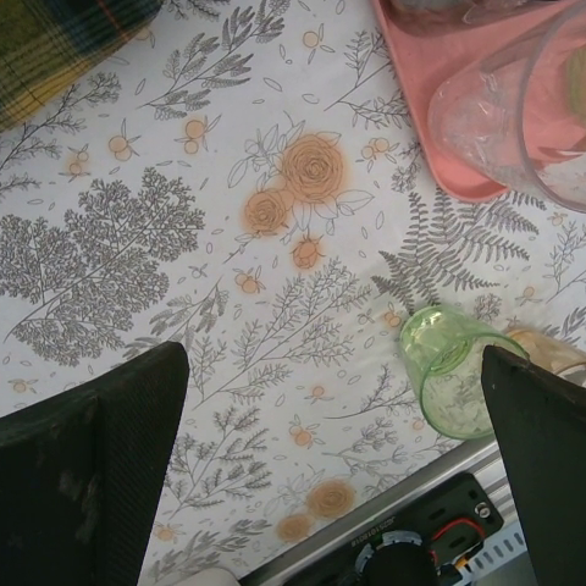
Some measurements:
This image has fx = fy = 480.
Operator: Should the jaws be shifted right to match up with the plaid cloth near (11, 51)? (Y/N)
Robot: N
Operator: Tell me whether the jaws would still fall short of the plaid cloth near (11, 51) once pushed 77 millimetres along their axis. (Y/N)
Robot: Y
